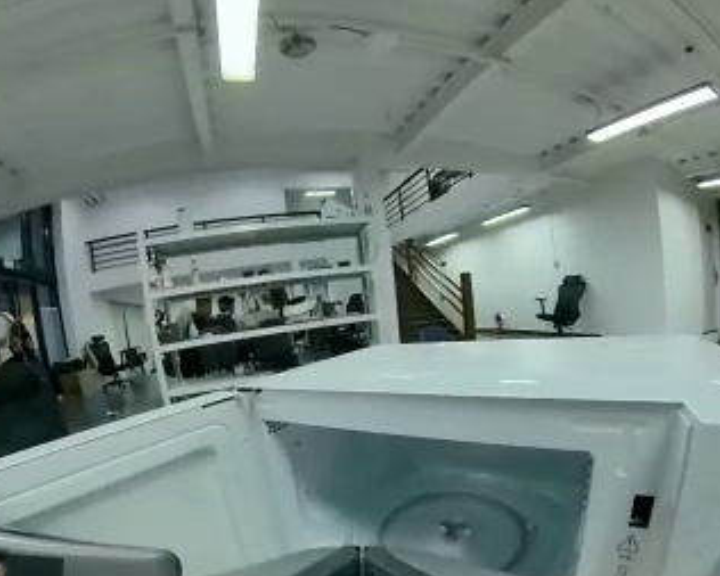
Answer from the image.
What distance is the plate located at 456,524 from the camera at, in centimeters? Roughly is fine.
around 35 cm
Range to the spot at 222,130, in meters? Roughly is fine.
around 3.14 m
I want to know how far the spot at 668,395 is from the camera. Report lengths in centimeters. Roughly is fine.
around 14 cm
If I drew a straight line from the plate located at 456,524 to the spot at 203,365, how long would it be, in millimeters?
around 3287 mm
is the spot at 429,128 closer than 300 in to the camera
yes
